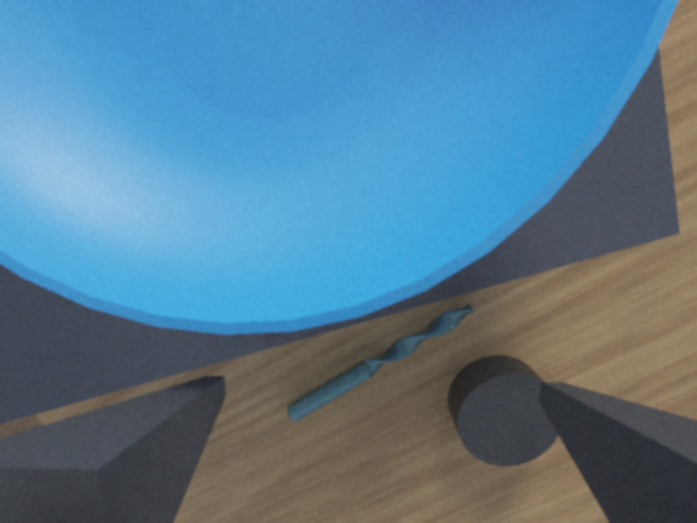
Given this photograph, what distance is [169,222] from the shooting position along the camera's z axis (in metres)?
0.11

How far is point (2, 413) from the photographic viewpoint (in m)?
0.15

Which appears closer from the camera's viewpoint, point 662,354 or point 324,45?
point 324,45

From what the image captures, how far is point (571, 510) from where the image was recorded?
0.15 meters

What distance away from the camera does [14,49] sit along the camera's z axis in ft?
0.33

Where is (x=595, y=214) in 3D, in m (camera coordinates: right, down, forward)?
(0.086, -0.016, 0.124)

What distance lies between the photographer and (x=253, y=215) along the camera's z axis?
0.367 ft

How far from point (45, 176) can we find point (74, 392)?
0.299ft

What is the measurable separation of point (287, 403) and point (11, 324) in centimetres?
11.0

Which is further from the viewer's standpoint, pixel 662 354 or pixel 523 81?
pixel 662 354

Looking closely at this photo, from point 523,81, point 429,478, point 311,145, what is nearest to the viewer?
point 523,81

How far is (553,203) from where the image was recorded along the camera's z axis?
12.4 cm

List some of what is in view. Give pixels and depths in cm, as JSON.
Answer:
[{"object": "cap", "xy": [500, 411], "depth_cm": 12.6}]

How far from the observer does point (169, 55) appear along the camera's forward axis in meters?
0.11

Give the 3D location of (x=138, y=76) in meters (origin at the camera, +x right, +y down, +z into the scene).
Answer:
(-0.067, -0.058, 0.113)

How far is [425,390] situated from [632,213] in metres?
0.10

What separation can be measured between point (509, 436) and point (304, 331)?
0.08m

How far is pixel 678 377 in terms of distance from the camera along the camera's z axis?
0.452 feet
